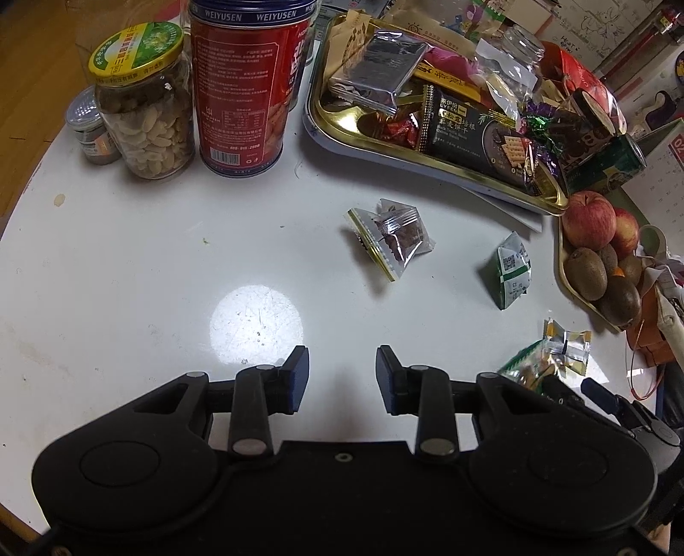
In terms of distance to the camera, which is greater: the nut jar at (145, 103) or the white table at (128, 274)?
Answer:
That's the white table.
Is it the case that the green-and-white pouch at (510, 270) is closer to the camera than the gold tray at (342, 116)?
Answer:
no
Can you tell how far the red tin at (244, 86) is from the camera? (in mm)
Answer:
It's roughly 159 millimetres from the lens.
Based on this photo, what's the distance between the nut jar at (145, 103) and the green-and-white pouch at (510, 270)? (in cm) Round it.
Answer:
It comes to 32 centimetres.
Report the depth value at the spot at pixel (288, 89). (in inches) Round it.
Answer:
It's about 7 inches away.
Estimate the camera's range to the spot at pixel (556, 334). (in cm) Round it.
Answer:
28 centimetres from the camera.
